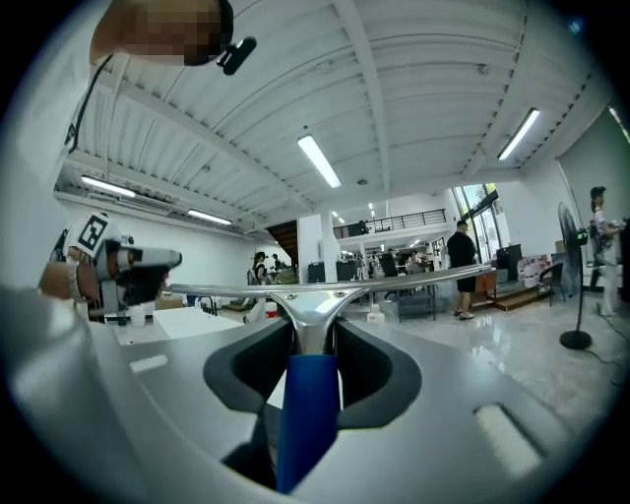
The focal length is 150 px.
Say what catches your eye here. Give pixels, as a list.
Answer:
- blade (394,281)

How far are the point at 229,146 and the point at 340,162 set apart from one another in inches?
69.33

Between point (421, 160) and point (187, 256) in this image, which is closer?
point (421, 160)

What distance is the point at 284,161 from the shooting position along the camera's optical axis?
7.380 ft

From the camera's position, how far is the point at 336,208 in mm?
3668

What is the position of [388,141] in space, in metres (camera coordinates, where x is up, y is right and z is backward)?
(1.601, 1.083, -1.824)

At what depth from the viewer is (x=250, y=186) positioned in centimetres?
285.1

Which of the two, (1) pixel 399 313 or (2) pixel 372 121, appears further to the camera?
(1) pixel 399 313

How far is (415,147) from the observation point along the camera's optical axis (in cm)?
186.8

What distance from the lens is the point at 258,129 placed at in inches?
60.79

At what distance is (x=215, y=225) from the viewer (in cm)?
443.8

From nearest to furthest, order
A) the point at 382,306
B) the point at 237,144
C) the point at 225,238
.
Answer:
the point at 237,144, the point at 382,306, the point at 225,238

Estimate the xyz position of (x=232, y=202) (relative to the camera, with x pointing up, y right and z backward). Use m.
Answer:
(1.163, -2.105, -3.413)

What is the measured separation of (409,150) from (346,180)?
4.370 feet

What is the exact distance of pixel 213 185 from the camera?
8.485 ft

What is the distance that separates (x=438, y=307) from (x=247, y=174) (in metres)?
4.520

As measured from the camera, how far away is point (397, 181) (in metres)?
2.921

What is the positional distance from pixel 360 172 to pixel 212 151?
8.492ft
